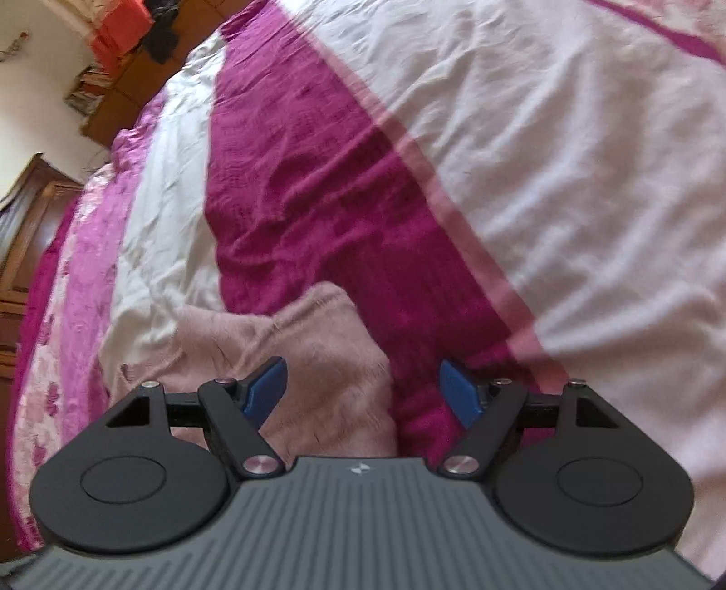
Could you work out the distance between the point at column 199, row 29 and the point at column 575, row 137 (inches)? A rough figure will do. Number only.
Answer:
83
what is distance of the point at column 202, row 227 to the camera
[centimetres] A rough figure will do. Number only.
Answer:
30
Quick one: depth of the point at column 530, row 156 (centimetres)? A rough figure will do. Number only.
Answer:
14
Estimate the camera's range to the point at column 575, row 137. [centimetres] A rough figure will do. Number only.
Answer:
13
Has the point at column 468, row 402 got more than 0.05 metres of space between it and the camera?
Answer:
yes
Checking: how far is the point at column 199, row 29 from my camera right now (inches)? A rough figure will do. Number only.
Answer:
53
